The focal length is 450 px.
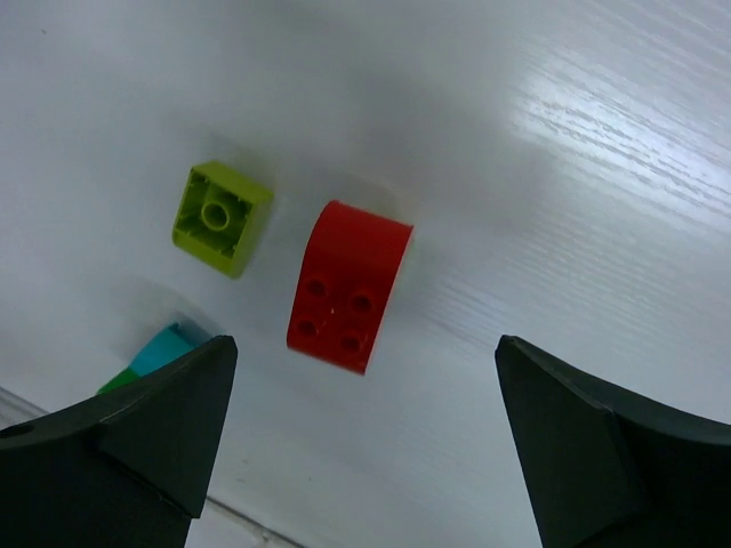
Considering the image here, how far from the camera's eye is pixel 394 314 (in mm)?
215

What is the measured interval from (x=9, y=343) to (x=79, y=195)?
12.7cm

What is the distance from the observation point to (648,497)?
0.069 meters

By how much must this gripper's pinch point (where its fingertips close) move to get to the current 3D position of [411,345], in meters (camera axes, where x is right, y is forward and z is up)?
(0.021, 0.071, -0.011)

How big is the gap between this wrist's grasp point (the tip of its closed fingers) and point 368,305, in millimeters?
14

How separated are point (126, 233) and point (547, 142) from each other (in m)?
0.206

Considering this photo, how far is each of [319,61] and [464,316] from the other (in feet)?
0.413

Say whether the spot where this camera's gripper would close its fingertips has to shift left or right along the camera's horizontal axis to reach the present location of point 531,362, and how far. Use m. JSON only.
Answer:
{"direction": "right", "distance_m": 0.044}

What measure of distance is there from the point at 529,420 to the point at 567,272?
0.300 feet

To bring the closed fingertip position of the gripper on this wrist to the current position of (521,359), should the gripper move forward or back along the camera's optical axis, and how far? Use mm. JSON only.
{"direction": "back", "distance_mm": 24}

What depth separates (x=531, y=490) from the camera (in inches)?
4.67

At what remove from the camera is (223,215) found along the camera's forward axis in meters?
0.199

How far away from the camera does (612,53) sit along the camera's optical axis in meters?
0.157

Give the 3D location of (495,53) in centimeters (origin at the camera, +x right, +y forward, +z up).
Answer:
(4.5, 16.5, 8.4)

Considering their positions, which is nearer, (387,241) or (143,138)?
(387,241)

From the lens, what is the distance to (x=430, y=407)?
0.231 meters

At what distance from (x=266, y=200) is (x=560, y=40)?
130 mm

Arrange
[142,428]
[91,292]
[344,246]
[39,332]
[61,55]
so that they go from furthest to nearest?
[39,332] > [91,292] > [61,55] > [344,246] > [142,428]

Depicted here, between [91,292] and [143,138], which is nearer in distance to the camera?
[143,138]

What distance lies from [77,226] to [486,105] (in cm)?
21.4

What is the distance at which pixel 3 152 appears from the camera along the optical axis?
0.746 feet

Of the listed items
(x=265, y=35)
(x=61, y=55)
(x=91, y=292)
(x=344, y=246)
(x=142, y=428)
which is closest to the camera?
(x=142, y=428)

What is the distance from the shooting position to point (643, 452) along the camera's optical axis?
6.9cm

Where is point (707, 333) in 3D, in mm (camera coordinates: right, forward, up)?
(141, 188, -23)

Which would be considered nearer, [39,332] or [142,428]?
[142,428]

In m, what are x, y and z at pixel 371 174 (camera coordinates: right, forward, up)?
(-0.001, 0.192, 0.045)

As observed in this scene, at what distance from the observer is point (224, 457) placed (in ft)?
0.914
